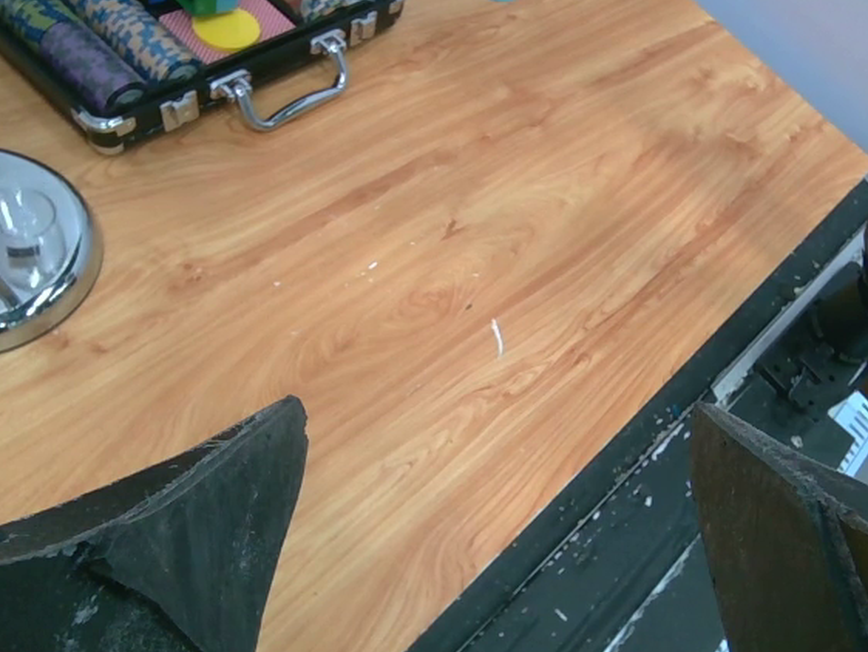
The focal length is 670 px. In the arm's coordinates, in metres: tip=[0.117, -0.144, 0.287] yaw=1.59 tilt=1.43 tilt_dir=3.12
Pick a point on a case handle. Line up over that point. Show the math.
Case handle: at (230, 88)
Going straight down, the gripper lands at: (351, 604)
Offset right in the image ≈ -0.132 m
Offset up in the image ≈ 0.344 m
Image right, in the arm's axes = (cos(yaw), sin(yaw)) = (cos(1.59), sin(1.59)) = (-0.019, 1.000)
Image up, in the arm's axes = (-sin(yaw), cos(yaw)) = (-1.000, -0.019)
Move = offset right × image right + offset up × image up = -0.132 × (-0.019, 1.000) + 0.344 × (-1.000, -0.019) = (-0.341, -0.139) m
Goal = tip + move = (0.117, -0.144) + (-0.341, -0.139) = (-0.224, -0.283) m
Distance to move = √((-0.341)² + (-0.139)²) = 0.368 m
Lined up already (within 0.02 m)? 0.368 ≥ 0.02, so no
